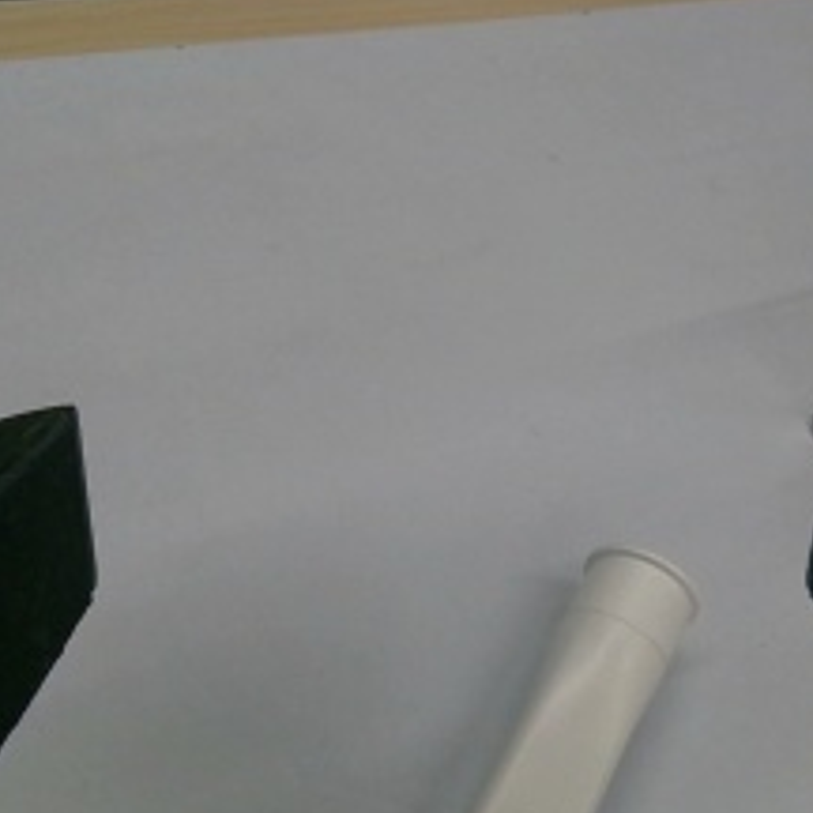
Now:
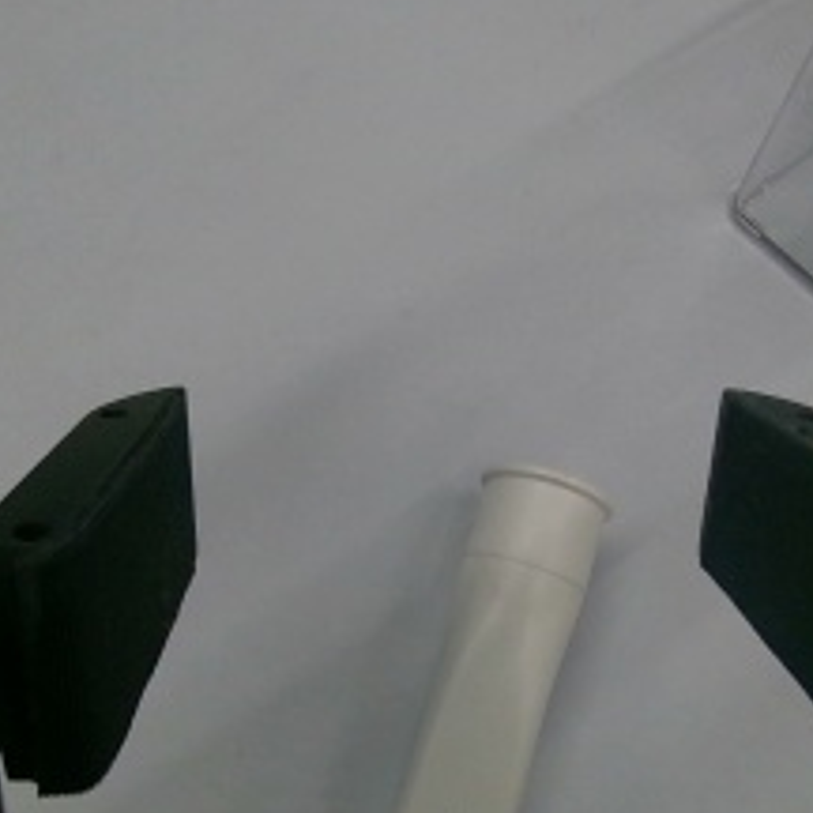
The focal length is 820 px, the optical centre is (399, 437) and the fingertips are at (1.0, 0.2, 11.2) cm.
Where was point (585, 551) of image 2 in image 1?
[675, 630]
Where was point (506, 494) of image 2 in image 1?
[612, 569]
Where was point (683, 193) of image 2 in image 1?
[770, 404]
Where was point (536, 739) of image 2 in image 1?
[609, 779]
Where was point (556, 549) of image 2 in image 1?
[654, 620]
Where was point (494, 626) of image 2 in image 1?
[597, 663]
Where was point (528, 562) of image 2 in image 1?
[629, 623]
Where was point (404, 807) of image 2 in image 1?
[484, 803]
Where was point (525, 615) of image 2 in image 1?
[621, 661]
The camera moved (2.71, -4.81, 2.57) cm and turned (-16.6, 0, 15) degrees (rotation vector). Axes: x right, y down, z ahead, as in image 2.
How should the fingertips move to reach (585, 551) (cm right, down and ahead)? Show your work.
Same point in image 1: (675, 630)
Lens distortion: small
Without the rotation = (675, 630) rotated by (16.6, 0, -15) degrees = (681, 315)
Disparity in y = 315 − 551 = -236 px
Pixels from centre = 315 − 437 = -122 px
Depth = (focal length × move down − pixels from centre × move ahead) ÷ disparity = (820 × (-4.81) − (-122) × 2.57) ÷ (-236) = (-3944.2 − (-313.54)) ÷ (-236) = -3630.66 ÷ (-236) = 15.4 cm
Right of the camera = (x − centre x) × depth ÷ focal length = (585 − 399) × 15.4 ÷ 820 = 3.5 cm
Down from the camera = (y − centre y) × depth ÷ focal length = (551 − 437) × 15.4 ÷ 820 = 2.1 cm
Offset = (right, down, depth) − fingertips = (3.5, 2.1, 15.4) − (1.0, 0.2, 11.2) = (2.5, 1.9, 4.2) cm
Between the fingers? no
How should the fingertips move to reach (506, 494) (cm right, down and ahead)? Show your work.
Same point in image 1: (612, 569)
Lens distortion: small
Without the rotation = (612, 569) rotated by (16.6, 0, -15) degrees = (609, 272)
Disparity in y = 272 − 494 = -222 px
Pixels from centre = 272 − 437 = -165 px
Depth = (focal length × move down − pixels from centre × move ahead) ÷ disparity = (820 × (-4.81) − (-165) × 2.57) ÷ (-222) = (-3944.2 − (-424.05)) ÷ (-222) = -3520.15 ÷ (-222) = 15.9 cm
Right of the camera = (x − centre x) × depth ÷ focal length = (506 − 399) × 15.9 ÷ 820 = 2.1 cm
Down from the camera = (y − centre y) × depth ÷ focal length = (494 − 437) × 15.9 ÷ 820 = 1.1 cm
Offset = (right, down, depth) − fingertips = (2.1, 1.1, 15.9) − (1.0, 0.2, 11.2) = (1.1, 0.9, 4.7) cm
Between the fingers? no
